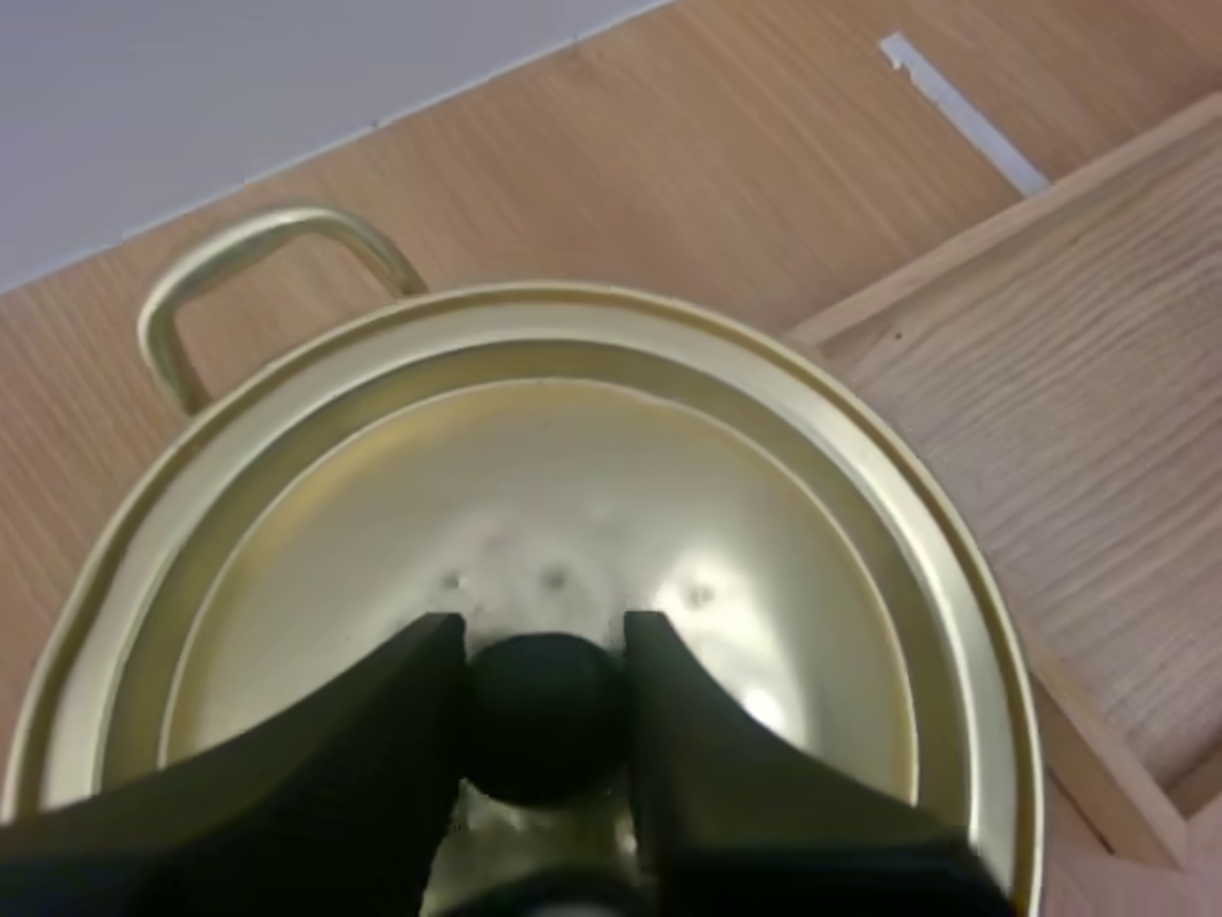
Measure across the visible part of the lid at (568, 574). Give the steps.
True size ≈ 16.3 cm
Edge pixels: (105, 532), (1004, 614)
Size in pixels = √((1004 - 105)² + (614 - 532)²) = 903 px
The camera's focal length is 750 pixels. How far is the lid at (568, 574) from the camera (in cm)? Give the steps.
Depth = focal length × true size / size in pixels = 750 × 16.3 / 903 = 13.5 cm
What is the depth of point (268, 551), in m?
0.140
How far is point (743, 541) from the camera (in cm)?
14.2
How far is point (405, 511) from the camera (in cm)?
14.0
